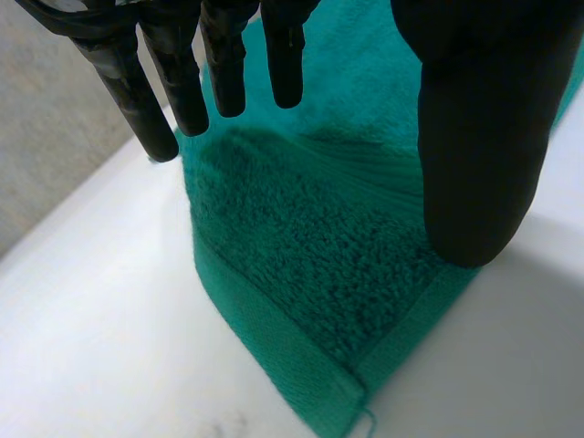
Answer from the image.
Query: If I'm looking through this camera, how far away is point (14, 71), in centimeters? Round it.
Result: Around 49cm
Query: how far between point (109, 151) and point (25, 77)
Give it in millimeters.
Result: Around 143mm
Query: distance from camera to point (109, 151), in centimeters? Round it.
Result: Around 58cm
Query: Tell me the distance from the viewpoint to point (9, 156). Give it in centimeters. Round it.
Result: Around 52cm
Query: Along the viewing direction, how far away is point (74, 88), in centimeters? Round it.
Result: Around 53cm
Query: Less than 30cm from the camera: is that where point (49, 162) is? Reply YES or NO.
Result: NO
